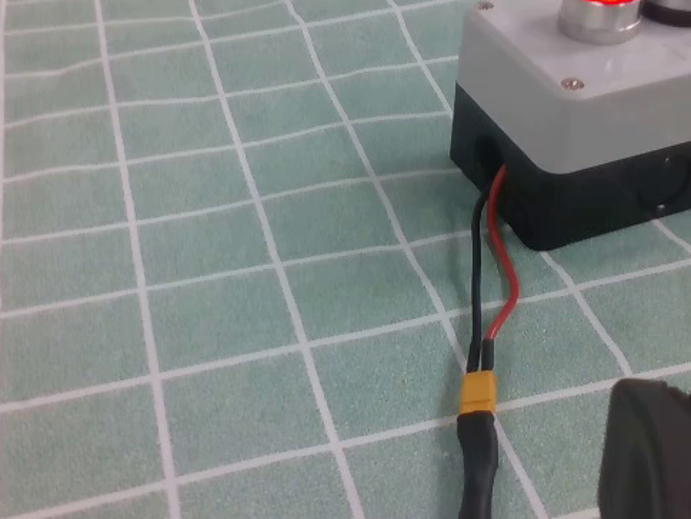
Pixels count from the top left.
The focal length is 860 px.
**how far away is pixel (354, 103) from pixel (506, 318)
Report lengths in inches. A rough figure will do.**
approx. 6 inches

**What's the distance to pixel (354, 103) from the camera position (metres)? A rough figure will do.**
approx. 0.38 metres

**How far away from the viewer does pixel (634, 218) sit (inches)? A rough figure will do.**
approx. 13 inches

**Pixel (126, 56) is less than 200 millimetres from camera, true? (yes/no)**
no

